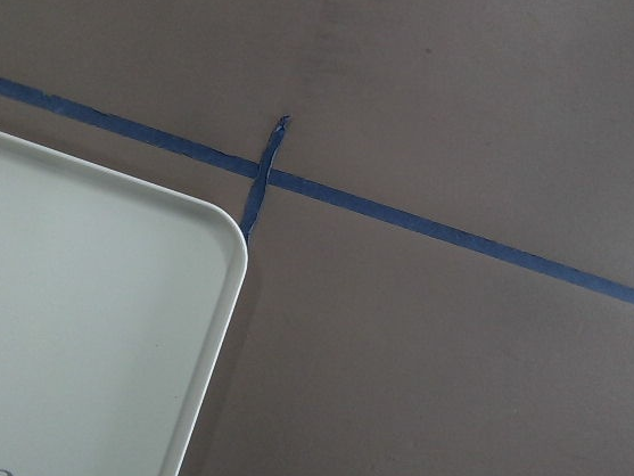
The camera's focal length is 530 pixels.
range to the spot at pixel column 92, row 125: 312mm.
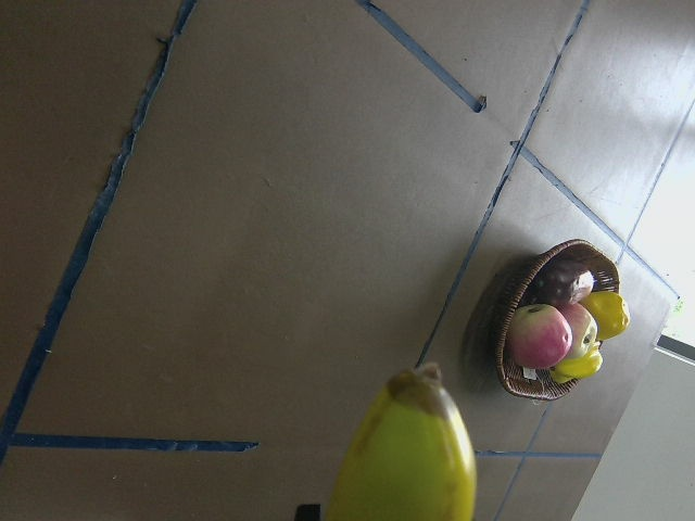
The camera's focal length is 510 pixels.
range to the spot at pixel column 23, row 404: 334mm.
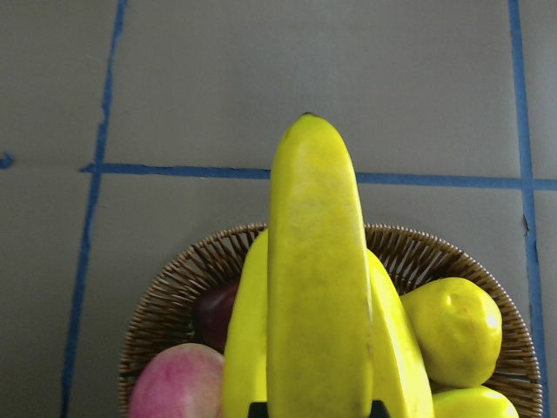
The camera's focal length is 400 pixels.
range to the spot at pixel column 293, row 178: 125mm.
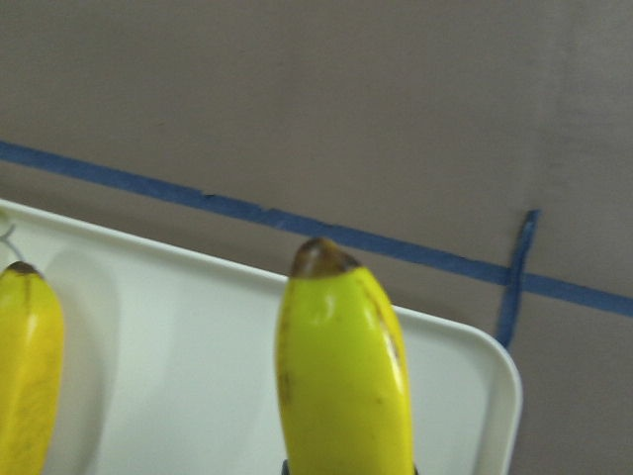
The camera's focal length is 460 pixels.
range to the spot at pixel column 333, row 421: 111mm.
